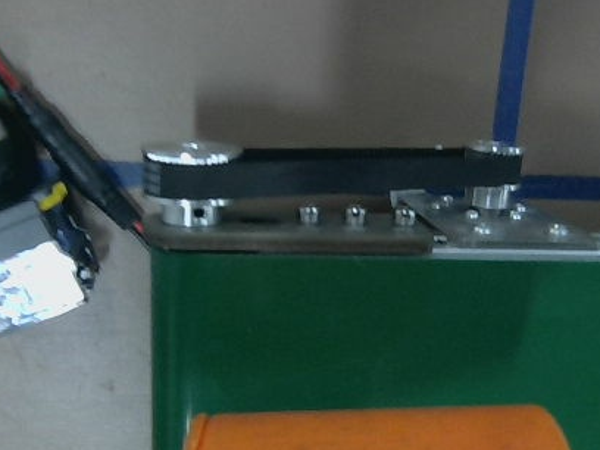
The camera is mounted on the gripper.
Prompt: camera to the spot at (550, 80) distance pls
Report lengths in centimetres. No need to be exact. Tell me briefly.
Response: The depth of the spot at (550, 80) is 24 centimetres.

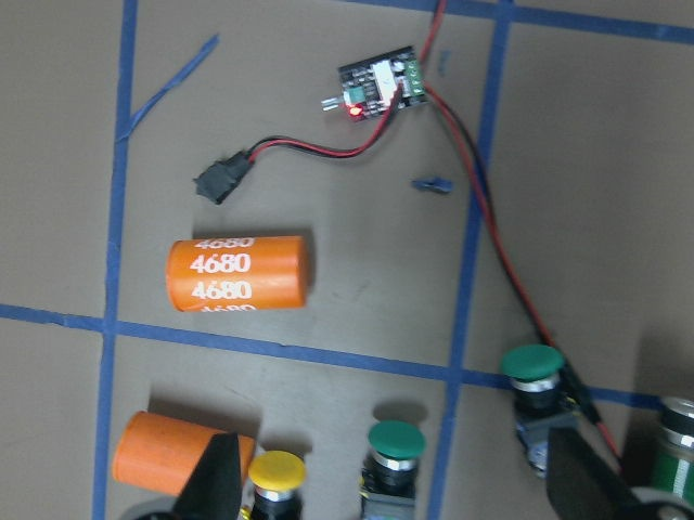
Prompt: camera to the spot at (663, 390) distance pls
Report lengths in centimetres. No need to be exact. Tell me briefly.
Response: The depth of the spot at (663, 390) is 34 centimetres.

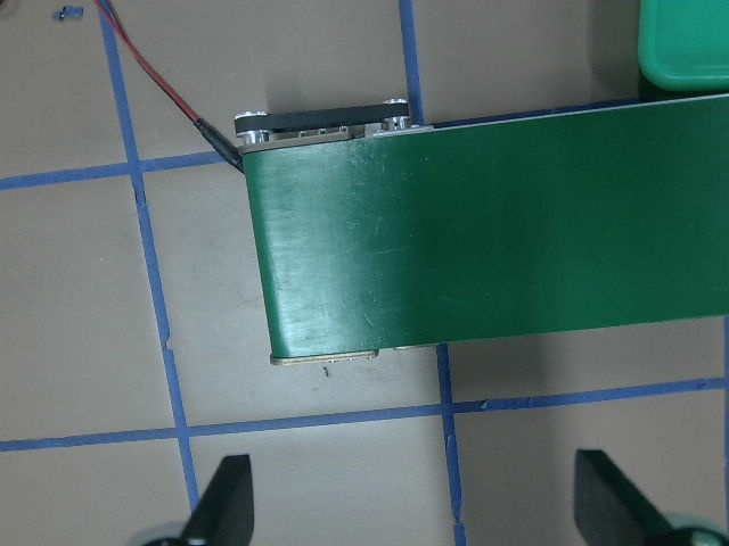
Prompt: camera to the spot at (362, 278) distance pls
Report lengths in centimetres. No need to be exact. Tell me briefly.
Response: The depth of the spot at (362, 278) is 37 centimetres.

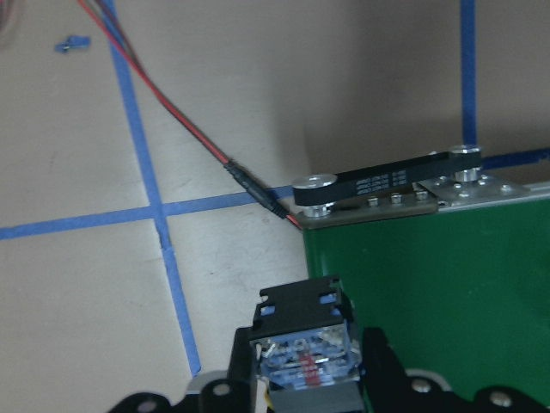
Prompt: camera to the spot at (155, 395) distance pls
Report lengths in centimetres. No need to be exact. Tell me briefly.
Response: The depth of the spot at (155, 395) is 11 centimetres.

